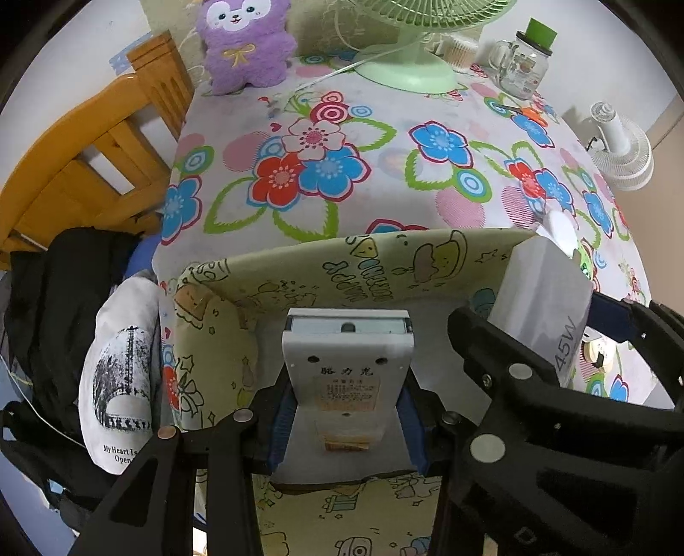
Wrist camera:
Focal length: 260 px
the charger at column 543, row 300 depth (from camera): 8 cm.
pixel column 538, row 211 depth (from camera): 24 cm.
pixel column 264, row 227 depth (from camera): 22 cm.
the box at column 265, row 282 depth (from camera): 13 cm.
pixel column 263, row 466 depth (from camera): 6 cm.
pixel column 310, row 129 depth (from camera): 25 cm.
